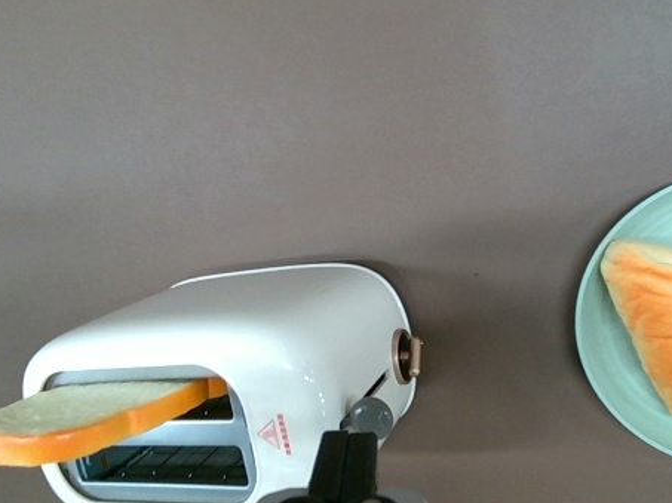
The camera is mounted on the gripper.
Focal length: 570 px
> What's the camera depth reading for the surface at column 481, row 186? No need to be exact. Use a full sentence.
The camera depth at the surface at column 481, row 186 is 398 millimeters.
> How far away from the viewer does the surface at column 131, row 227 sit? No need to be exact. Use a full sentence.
Seen from the camera, the surface at column 131, row 227 lies at a depth of 530 millimeters.
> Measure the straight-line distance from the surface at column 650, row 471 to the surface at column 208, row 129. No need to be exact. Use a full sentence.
The vector from the surface at column 650, row 471 to the surface at column 208, row 129 has a length of 428 millimeters.
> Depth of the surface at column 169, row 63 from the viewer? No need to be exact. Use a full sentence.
The picture puts the surface at column 169, row 63 at a depth of 482 millimeters.
